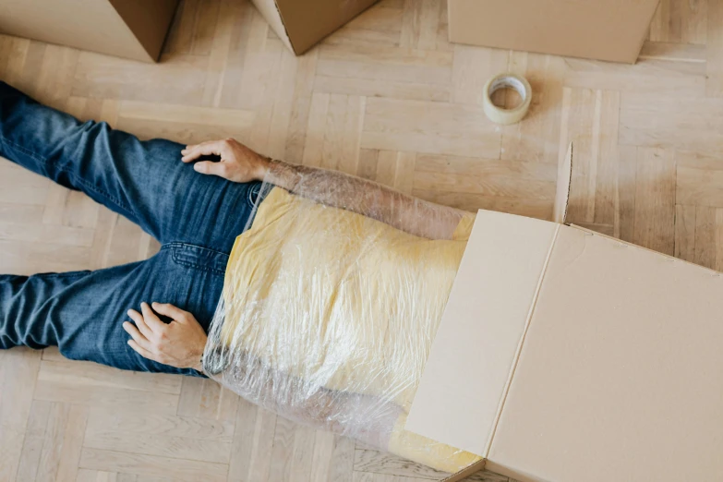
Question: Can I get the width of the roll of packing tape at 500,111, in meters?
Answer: approx. 0.10 m

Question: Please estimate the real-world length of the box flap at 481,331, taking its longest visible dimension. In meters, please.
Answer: approx. 0.36 m

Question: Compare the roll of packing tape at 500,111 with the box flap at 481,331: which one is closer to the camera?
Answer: the box flap

